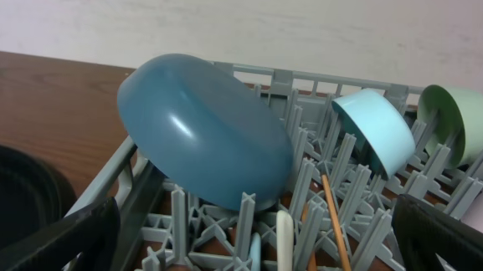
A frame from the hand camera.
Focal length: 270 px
Before I do anything, I need to know how wide the large blue dish is. Give it in centimetres. 17.6cm
